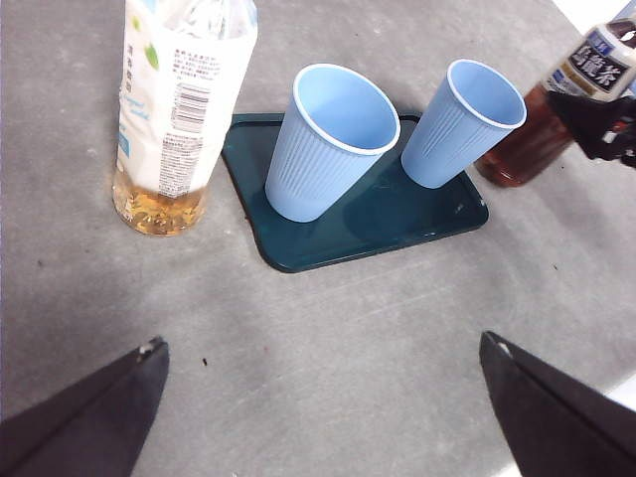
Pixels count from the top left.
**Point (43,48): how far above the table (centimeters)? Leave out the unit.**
0.0

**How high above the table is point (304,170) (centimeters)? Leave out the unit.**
7.1

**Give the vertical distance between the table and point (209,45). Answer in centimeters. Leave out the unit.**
16.9

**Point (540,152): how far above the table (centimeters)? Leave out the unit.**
6.7

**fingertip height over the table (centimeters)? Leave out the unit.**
19.7

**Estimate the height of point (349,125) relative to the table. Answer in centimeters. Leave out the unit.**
7.4

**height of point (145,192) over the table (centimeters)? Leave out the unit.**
4.9

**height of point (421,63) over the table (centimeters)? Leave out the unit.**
0.0

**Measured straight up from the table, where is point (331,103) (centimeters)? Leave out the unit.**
8.4

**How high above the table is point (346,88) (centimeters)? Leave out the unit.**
9.9

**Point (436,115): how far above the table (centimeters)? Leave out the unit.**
7.6

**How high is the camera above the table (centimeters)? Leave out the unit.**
30.7

